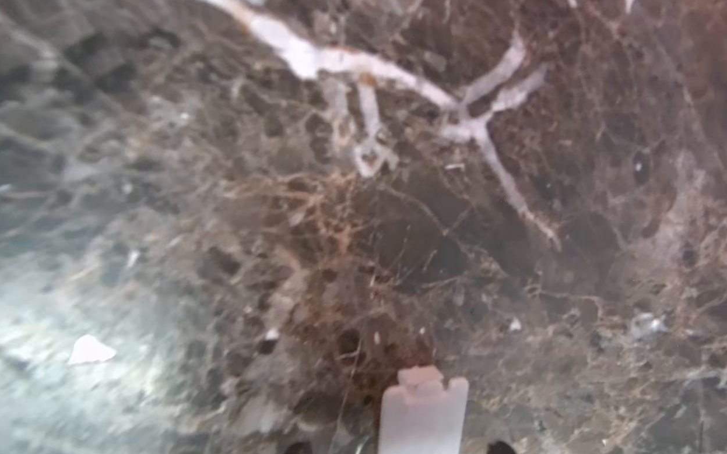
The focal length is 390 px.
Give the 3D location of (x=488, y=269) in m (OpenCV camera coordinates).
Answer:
(0.037, 0.012, 0.113)

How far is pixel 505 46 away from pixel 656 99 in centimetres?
5.7

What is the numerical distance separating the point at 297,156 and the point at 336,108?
0.014 m

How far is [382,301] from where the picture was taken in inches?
4.20

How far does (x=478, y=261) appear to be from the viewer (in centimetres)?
11.2

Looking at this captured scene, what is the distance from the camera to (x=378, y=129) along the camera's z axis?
0.098 meters

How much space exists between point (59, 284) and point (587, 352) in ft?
0.492

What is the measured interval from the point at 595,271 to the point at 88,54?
0.144 metres

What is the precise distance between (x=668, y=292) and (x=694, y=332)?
24 millimetres

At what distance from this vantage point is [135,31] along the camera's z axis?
0.084 m

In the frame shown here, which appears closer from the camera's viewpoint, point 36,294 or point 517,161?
point 36,294

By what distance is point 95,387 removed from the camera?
0.094 metres

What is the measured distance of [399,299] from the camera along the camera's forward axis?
108 mm

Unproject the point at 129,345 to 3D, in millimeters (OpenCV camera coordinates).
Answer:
(-53, 25, 94)

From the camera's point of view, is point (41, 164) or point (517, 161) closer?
point (41, 164)

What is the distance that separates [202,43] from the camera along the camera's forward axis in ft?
0.285

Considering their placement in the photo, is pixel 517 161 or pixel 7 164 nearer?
pixel 7 164

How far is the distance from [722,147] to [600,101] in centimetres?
5.7

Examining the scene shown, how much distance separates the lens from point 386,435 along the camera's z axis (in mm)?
111

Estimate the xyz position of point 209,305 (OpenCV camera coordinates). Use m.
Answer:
(-0.036, 0.018, 0.096)

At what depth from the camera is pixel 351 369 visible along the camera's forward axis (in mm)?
108
